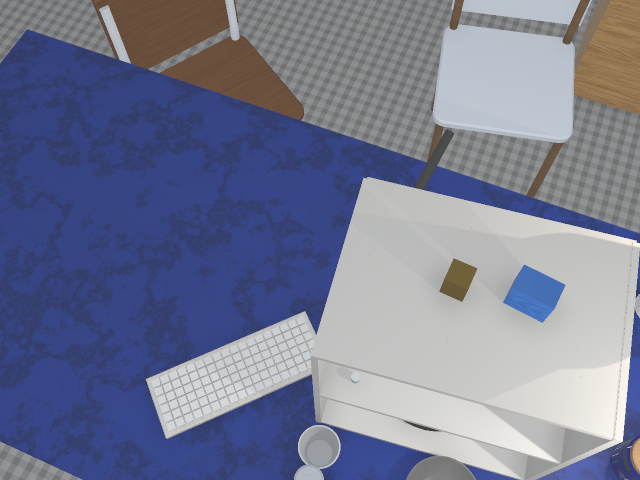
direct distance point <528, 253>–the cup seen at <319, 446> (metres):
0.60
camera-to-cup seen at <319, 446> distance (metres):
1.34
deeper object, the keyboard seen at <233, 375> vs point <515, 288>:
keyboard seen at <233, 375>
